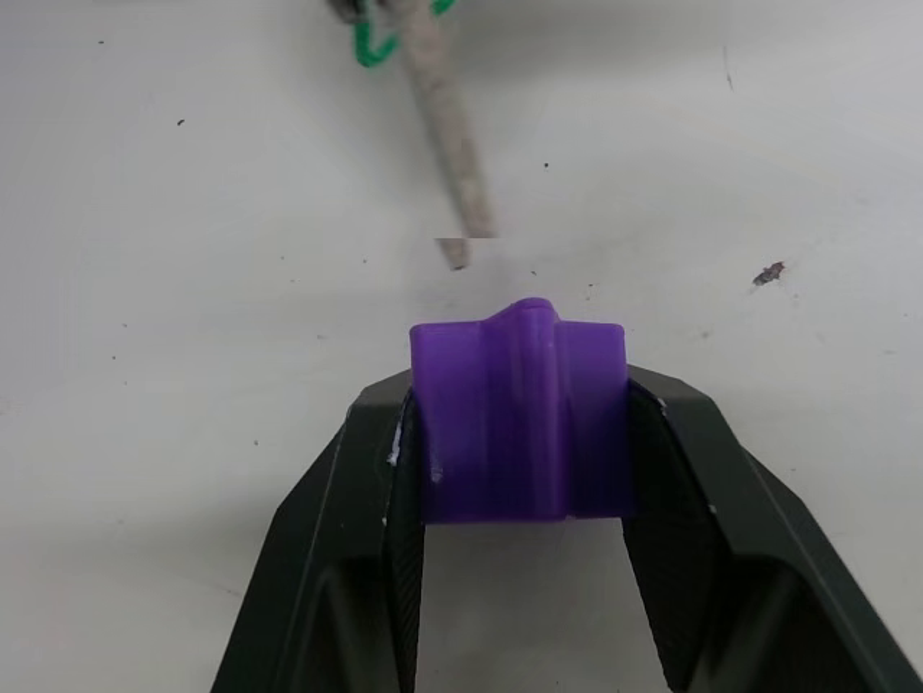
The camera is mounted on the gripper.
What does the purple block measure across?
It measures about 30 mm.

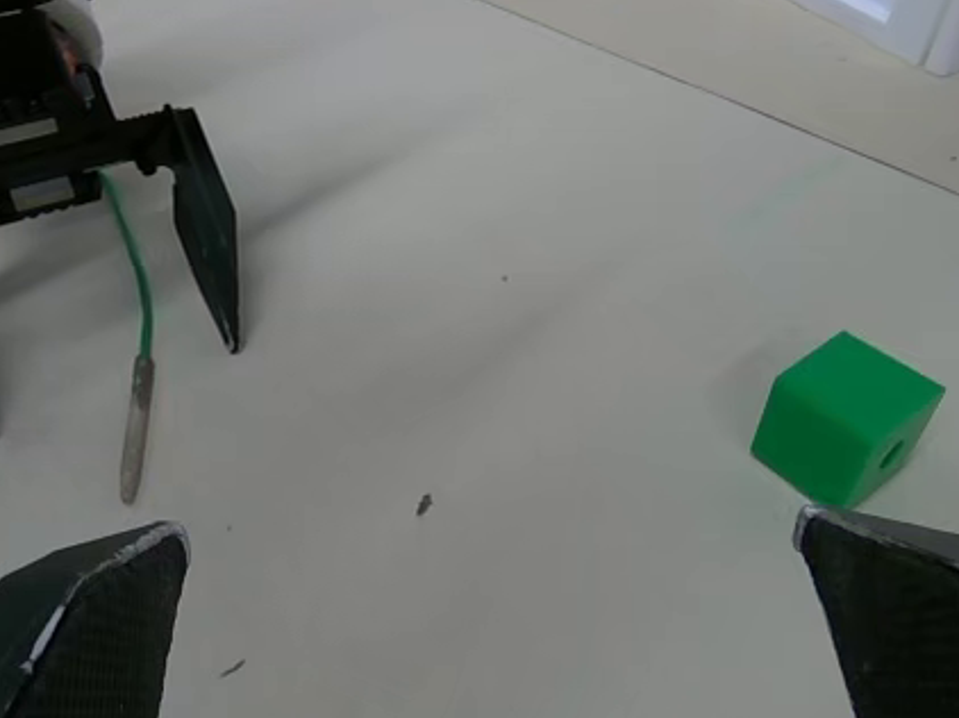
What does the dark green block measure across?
It measures about 40 mm.

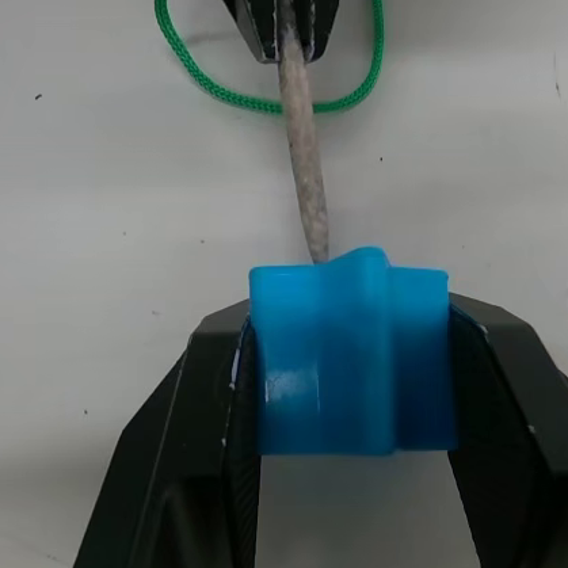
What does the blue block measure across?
It measures about 28 mm.

